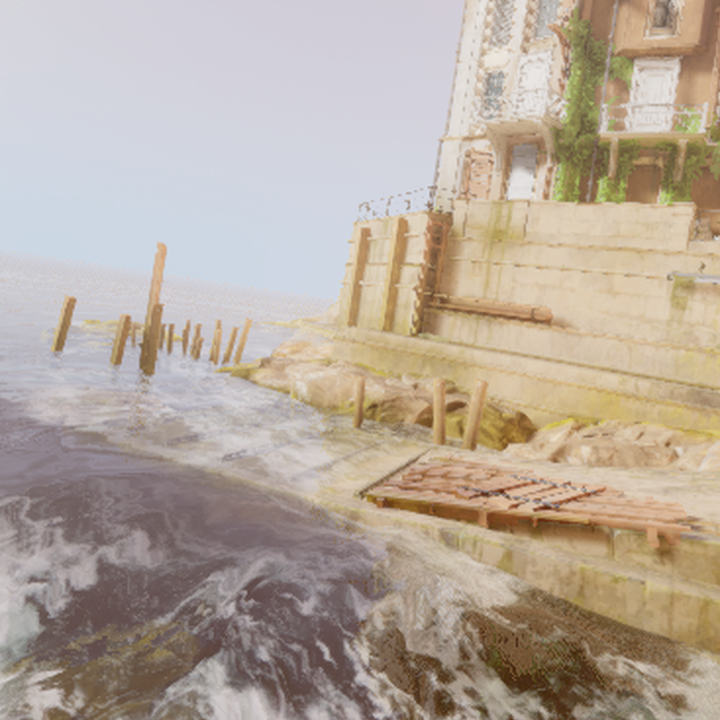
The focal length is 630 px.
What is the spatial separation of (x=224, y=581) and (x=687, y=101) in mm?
25784

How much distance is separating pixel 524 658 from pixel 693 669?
7.20 ft

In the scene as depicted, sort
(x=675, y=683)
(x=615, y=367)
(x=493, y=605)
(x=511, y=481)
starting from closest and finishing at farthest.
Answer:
(x=675, y=683)
(x=493, y=605)
(x=511, y=481)
(x=615, y=367)

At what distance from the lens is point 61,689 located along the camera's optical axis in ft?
21.2

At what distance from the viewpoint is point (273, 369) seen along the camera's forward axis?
82.1 feet

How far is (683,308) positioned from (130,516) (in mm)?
17655

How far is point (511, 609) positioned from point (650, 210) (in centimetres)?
1560

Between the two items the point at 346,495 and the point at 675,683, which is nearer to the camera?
the point at 675,683

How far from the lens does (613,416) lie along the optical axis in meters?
20.1

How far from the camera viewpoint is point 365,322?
2942cm

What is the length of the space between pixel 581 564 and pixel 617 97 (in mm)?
22741

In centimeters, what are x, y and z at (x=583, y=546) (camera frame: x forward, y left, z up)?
(1116, -357, -294)

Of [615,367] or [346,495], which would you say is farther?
[615,367]

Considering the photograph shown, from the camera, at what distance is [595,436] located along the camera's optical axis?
19486 millimetres

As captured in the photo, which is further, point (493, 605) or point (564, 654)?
point (493, 605)

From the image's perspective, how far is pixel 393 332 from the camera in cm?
2650

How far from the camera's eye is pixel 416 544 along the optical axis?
1151 cm

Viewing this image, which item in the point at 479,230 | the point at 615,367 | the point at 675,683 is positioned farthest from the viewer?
the point at 479,230

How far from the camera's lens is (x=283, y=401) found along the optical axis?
2365cm

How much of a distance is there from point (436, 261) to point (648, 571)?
1653 centimetres

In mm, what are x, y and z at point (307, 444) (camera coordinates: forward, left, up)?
(16957, 1475, -2142)

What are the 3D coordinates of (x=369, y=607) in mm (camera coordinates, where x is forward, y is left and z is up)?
(10254, -85, -3714)

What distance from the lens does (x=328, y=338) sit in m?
29.5
